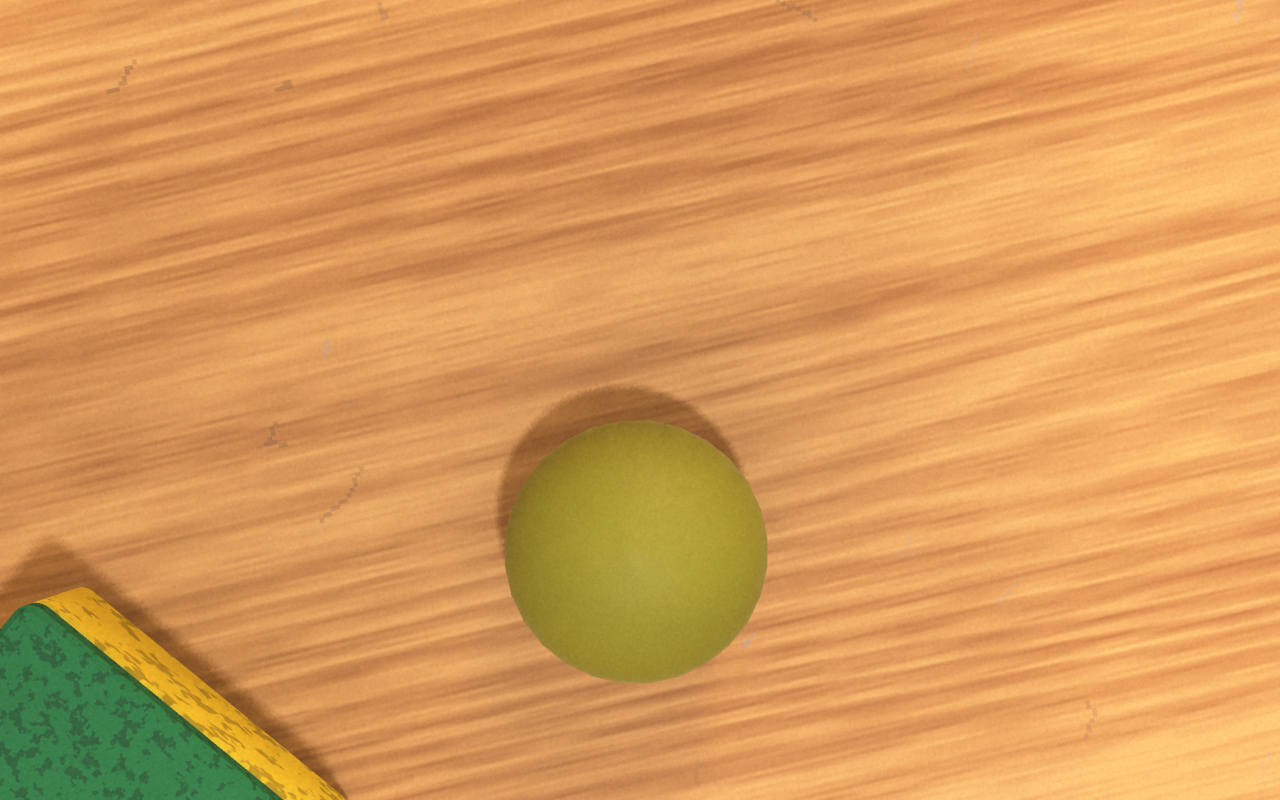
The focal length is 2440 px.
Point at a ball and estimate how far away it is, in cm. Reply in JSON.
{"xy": [636, 551], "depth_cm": 35.0}
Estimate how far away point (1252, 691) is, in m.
0.390
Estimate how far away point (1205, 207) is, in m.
0.389
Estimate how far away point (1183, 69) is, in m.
0.389
